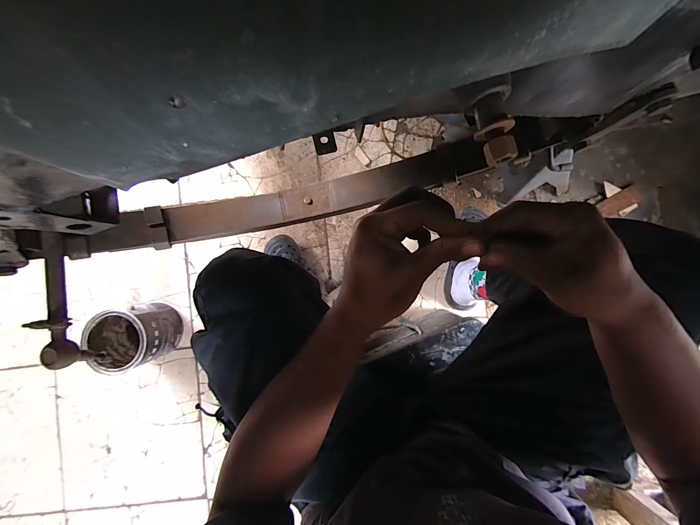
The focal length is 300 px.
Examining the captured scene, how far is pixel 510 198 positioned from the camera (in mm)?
804

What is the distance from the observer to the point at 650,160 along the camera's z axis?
0.816 metres

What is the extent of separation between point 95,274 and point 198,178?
1.156 feet

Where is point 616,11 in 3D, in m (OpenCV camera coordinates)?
(0.134, -0.126, 0.149)

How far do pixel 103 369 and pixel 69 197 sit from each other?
0.512m

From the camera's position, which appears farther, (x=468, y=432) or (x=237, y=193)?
(x=237, y=193)

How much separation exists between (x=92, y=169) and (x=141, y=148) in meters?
0.025

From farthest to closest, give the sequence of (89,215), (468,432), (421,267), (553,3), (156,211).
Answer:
(156,211) → (468,432) → (89,215) → (421,267) → (553,3)

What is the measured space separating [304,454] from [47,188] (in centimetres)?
35.6

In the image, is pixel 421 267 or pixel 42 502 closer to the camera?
pixel 421 267

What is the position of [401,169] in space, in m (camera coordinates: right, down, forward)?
(0.095, -0.172, 0.553)

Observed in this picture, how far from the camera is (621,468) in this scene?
0.356 m

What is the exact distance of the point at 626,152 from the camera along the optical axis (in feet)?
2.628

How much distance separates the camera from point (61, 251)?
42.8 centimetres

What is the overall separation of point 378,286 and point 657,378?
0.240 meters

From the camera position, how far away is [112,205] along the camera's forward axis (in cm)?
37.2

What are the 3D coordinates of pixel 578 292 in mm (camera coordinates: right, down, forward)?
(172, 23, 224)

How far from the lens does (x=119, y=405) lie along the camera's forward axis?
2.566ft

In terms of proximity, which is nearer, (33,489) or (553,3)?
(553,3)

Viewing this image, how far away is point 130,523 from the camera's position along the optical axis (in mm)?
756

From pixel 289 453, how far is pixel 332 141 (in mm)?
291

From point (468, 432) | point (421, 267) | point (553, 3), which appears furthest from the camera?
point (468, 432)

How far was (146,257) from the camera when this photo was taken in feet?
2.625
